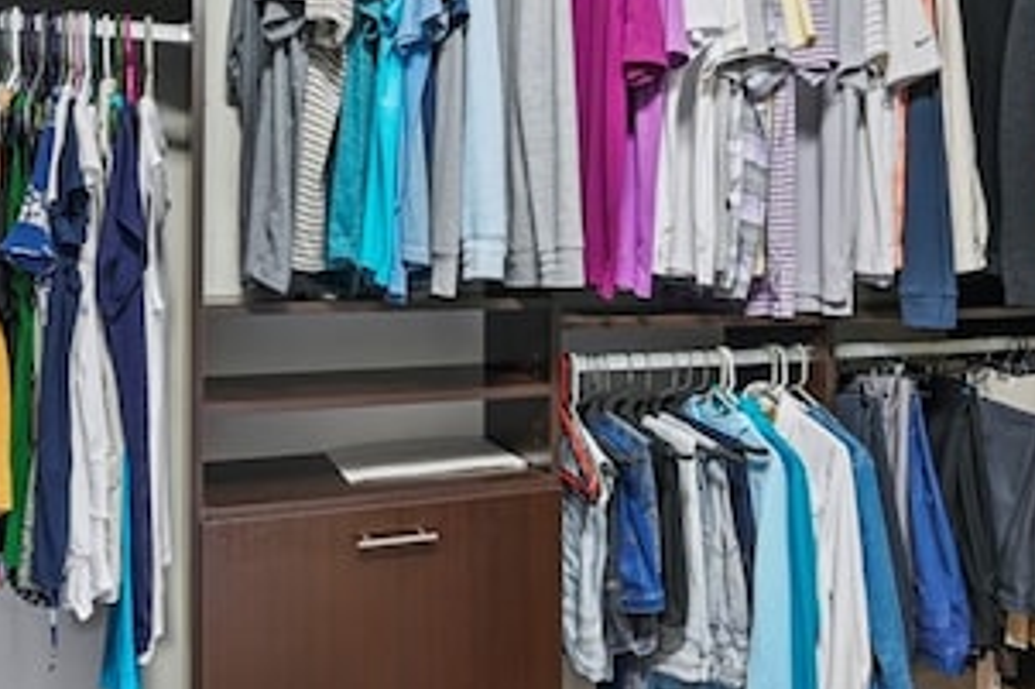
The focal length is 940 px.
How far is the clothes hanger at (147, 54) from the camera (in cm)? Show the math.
Endpoints: (148, 17), (148, 98)
True size ≈ 13.7 cm
Apparent size = 98 - 17 = 81 px
Distance from the camera = focal length × true size / apparent size = 940 × 13.7 / 81 = 159.0 cm
